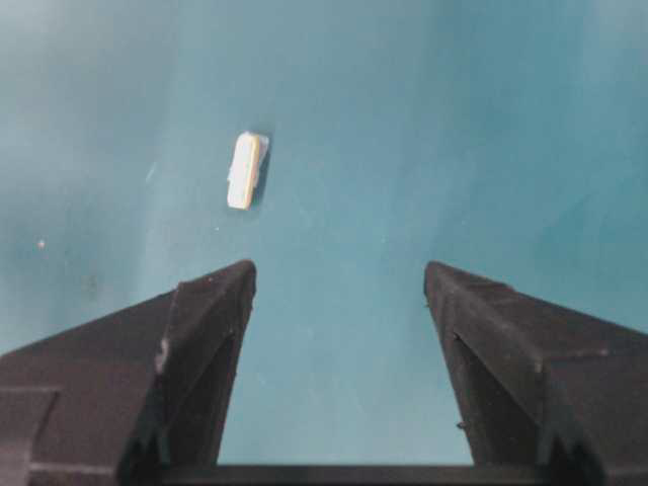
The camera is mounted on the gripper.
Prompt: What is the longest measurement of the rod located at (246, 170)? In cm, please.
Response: 2.5 centimetres.

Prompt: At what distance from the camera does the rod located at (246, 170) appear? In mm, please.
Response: 209 millimetres.

